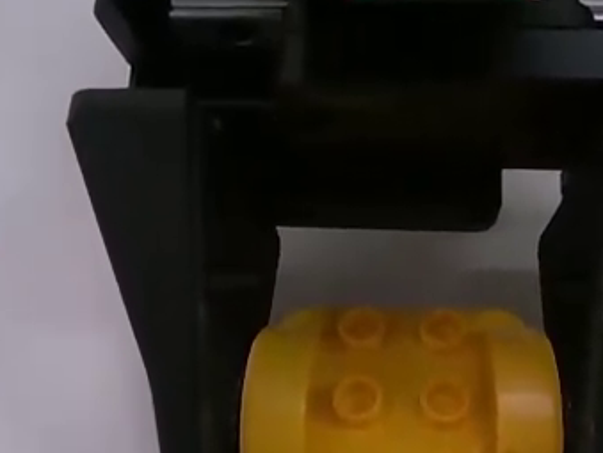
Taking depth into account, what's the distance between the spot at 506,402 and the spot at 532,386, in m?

I'd say 0.005 m.

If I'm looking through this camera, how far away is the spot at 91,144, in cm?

That's 10.7 cm.

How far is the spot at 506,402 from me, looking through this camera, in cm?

Looks like 11.1 cm.

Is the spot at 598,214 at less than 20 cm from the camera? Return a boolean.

true

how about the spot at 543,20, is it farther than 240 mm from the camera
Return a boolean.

false

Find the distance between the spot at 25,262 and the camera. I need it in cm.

Depth: 19.2 cm.

